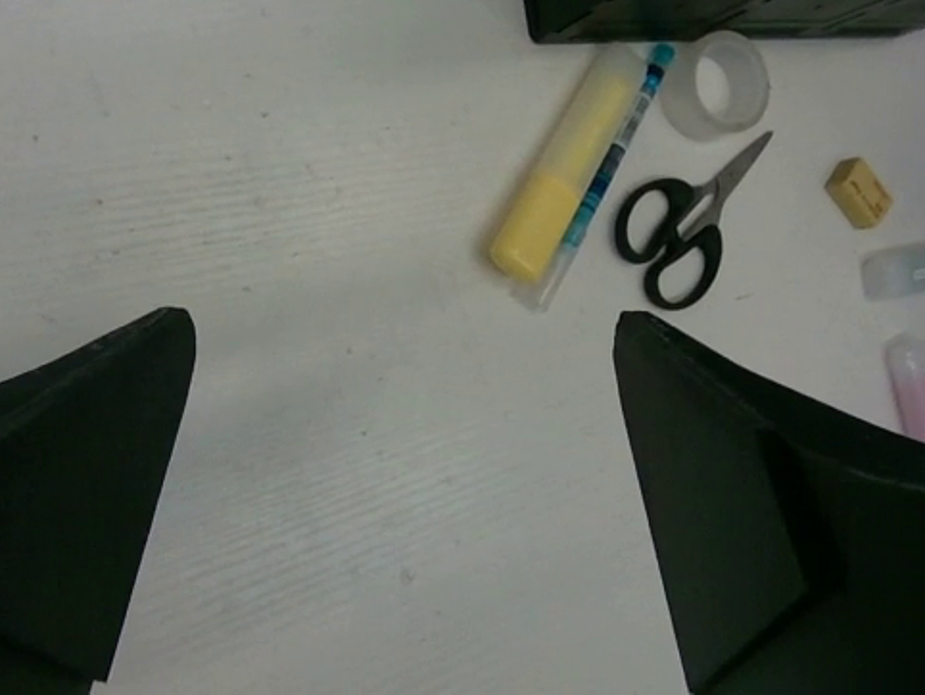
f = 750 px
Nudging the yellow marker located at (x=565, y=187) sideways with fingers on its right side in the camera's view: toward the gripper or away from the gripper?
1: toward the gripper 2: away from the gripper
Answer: 1: toward the gripper
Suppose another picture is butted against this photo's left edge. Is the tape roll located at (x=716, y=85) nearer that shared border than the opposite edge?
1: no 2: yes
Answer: 1: no
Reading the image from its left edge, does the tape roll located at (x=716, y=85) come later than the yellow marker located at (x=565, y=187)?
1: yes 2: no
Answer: 1: yes
